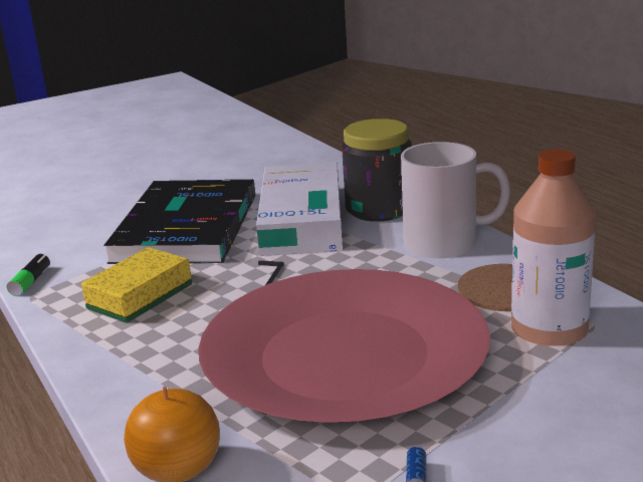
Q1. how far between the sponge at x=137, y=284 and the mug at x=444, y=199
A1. around 322 millimeters

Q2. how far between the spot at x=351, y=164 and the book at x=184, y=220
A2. around 202 millimeters

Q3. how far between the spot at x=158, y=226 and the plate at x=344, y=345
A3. around 324 millimeters

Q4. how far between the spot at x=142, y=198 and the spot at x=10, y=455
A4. around 1198 millimeters

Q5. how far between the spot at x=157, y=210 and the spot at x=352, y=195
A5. around 232 millimeters

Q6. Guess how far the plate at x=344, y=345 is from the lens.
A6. around 818 millimeters

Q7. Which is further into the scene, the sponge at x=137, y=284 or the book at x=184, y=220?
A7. the book

